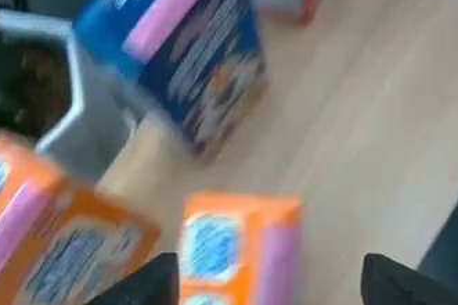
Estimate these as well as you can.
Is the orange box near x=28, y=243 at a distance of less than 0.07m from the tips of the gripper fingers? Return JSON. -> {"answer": false}
